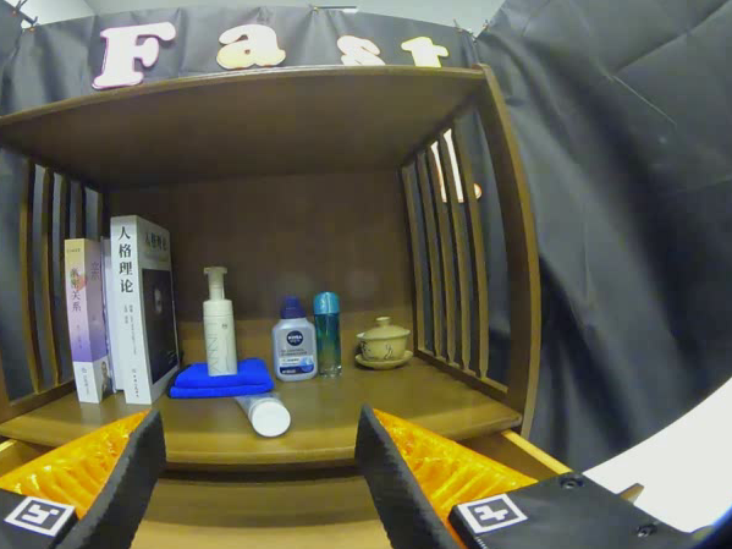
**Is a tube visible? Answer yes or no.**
Yes.

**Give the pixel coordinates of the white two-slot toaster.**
I'd need a view that shows the white two-slot toaster, and this one doesn't.

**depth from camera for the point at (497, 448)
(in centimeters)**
34.0 centimetres.

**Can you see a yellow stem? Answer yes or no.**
No.

